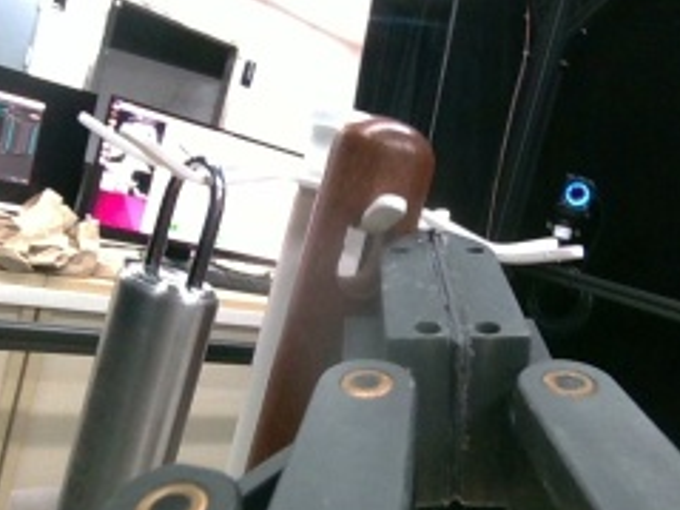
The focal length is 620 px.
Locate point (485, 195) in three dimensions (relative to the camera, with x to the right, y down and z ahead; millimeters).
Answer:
(357, -147, 1497)

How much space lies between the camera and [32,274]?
4.207ft

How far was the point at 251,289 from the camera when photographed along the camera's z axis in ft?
5.717

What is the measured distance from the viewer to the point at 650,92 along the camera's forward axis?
4.387 feet

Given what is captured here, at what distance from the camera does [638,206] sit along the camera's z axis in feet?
4.389

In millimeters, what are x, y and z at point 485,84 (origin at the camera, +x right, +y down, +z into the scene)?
(358, -420, 1492)

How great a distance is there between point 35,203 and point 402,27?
1040mm

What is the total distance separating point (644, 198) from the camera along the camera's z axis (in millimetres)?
1327

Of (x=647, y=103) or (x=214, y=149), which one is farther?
(x=214, y=149)

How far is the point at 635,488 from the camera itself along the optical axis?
0.055 meters

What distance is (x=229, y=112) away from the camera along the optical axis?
4530 mm

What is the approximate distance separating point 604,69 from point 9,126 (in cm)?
141.6

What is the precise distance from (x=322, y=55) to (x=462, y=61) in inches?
141.68

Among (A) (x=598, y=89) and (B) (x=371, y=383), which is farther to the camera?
(A) (x=598, y=89)

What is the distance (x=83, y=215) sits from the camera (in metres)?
1.605

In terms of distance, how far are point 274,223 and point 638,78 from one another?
109.3 centimetres

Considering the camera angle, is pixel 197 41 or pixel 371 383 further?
pixel 197 41
